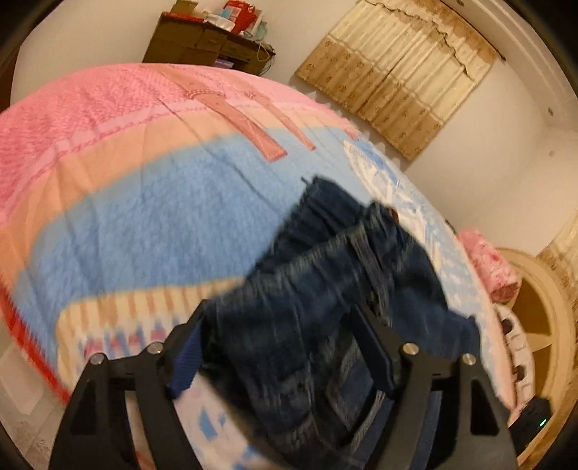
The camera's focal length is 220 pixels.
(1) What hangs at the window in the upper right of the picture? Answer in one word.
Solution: Curtain
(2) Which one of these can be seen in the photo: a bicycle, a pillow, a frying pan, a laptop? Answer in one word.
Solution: Pillow
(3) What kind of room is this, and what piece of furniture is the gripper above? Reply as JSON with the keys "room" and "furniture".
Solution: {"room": "bedroom", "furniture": "bed"}
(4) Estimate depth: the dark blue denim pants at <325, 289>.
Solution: 12.1 cm
